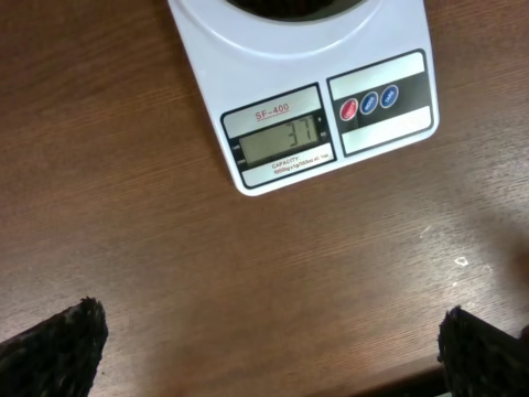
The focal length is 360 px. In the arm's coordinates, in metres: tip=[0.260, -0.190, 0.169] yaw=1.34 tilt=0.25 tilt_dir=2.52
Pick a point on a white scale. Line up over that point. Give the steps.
White scale: at (319, 86)
Where the gripper would land: (255, 195)
Offset right in the image: about 0.042 m
Offset up in the image: about 0.075 m
Image right, in the arm's axes = (cos(yaw), sin(yaw)) = (cos(1.34), sin(1.34)) = (0.229, 0.973)
Image up, in the arm's axes = (-sin(yaw), cos(yaw)) = (-0.973, 0.229)
Move = offset right * image right + offset up * image up = 0.042 * (0.229, 0.973) + 0.075 * (-0.973, 0.229) = (-0.063, 0.058) m
Goal = tip + move = (0.260, -0.190) + (-0.063, 0.058) = (0.197, -0.132) m
Length of the move = sqrt((-0.063)^2 + 0.058^2) = 0.086 m
Lined up before moving (within 0.02 m)? 0.086 >= 0.02, so no
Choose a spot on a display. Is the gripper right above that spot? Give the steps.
Display: at (290, 136)
Where the gripper would land: (255, 195)
Offset right in the image: about 0.024 m
Offset up in the image: about 0.043 m
Image right, in the arm's axes = (cos(yaw), sin(yaw)) = (cos(1.34), sin(1.34)) = (0.229, 0.973)
Image up, in the arm's axes = (-sin(yaw), cos(yaw)) = (-0.973, 0.229)
Move = offset right * image right + offset up * image up = 0.024 * (0.229, 0.973) + 0.043 * (-0.973, 0.229) = (-0.036, 0.033) m
Goal = tip + move = (0.260, -0.190) + (-0.036, 0.033) = (0.224, -0.157) m
Length of the move = sqrt((-0.036)^2 + 0.033^2) = 0.049 m
Lined up (within 0.02 m)? 0.049 >= 0.02, so no
